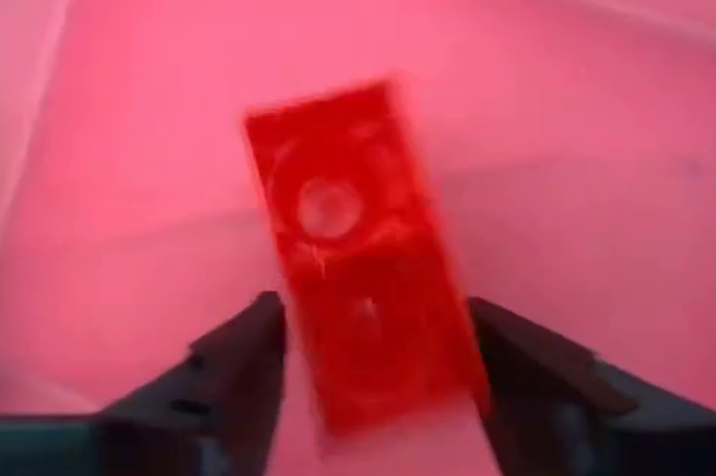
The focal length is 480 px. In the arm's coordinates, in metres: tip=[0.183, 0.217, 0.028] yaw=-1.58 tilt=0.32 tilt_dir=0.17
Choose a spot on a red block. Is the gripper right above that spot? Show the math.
Red block: pixel (386, 327)
Going straight down, the gripper lands at: (373, 326)
Error right in the picture ≈ 0.003 m
Error up in the picture ≈ 0.003 m
Picture right, in the arm's axes = (cos(yaw), sin(yaw)) = (cos(-1.58), sin(-1.58)) = (-0.009, -1.000)
Picture up, in the arm's axes = (-sin(yaw), cos(yaw)) = (1.000, -0.009)
Move = error right × picture right + error up × picture up = 0.003 × (-0.009, -1.000) + 0.003 × (1.000, -0.009) = (0.003, -0.003) m
New position = tip + move = (0.183, 0.217) + (0.003, -0.003) = (0.186, 0.214) m
Distance to move = √(0.003² + (-0.003)²) = 0.004 m
Lined up (within 0.02 m)? 0.004 < 0.02, so yes
